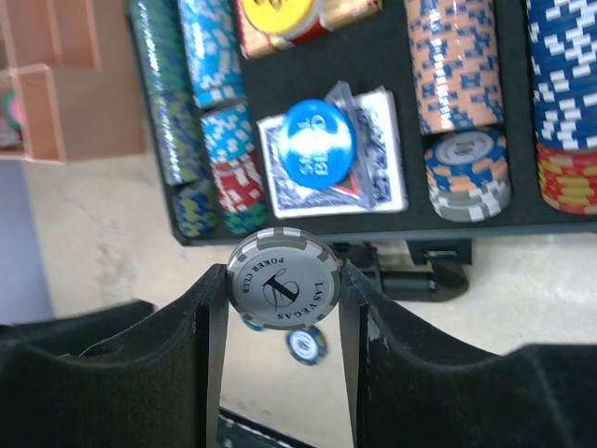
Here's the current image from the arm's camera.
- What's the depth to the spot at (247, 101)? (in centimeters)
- 27.4 centimeters
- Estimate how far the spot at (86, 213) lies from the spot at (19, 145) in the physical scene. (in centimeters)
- 14.8 centimeters
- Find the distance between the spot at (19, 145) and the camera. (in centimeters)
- 54.8 centimeters
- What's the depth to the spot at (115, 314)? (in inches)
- 8.7 inches
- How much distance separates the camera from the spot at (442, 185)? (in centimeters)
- 20.8 centimeters
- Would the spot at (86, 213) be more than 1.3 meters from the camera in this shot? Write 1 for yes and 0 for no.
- 0
